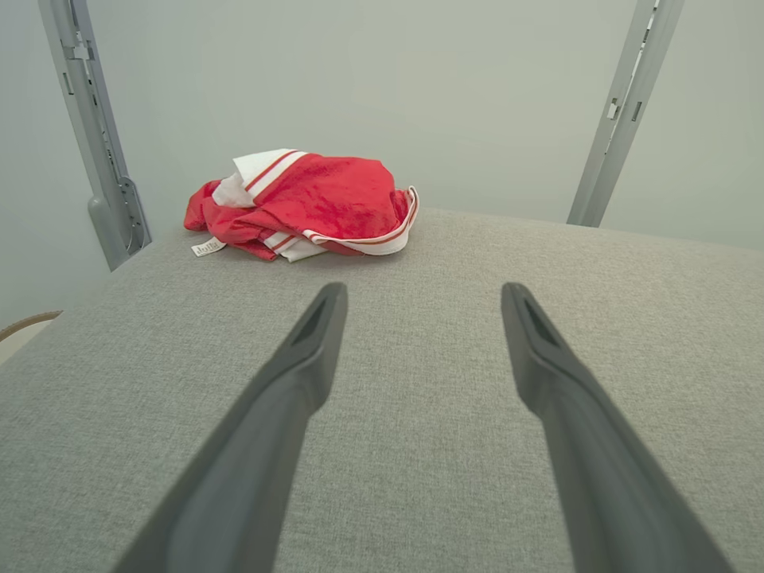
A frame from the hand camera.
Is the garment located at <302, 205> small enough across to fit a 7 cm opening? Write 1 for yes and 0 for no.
0
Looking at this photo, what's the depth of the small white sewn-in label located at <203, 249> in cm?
~38.6 cm
